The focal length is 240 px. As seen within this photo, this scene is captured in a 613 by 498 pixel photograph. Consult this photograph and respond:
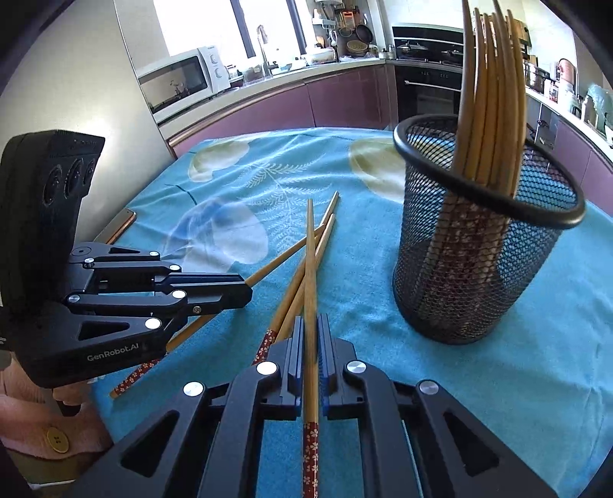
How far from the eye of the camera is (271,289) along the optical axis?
160 mm

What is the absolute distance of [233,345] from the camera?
5.40 inches

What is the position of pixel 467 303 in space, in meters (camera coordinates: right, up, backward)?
(0.073, -0.018, -0.089)

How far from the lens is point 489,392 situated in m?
0.084

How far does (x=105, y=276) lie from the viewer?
0.105 metres

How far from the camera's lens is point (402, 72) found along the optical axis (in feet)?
4.789

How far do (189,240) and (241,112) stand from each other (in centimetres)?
67.7

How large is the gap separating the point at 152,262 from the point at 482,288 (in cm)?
18.7

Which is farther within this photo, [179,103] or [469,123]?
[179,103]

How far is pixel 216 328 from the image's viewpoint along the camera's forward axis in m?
0.147

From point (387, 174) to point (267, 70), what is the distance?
1530 millimetres

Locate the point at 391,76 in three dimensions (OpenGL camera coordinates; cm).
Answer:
(76.3, 172.8, -154.0)

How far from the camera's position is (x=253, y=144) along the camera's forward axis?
1.082ft

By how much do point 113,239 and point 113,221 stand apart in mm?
71

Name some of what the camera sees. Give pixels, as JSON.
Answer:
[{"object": "black mesh utensil holder", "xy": [479, 268]}, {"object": "white microwave", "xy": [176, 81]}]

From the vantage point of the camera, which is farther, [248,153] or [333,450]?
[248,153]

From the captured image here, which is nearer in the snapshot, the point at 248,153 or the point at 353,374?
the point at 353,374

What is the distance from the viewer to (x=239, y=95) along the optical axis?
620mm
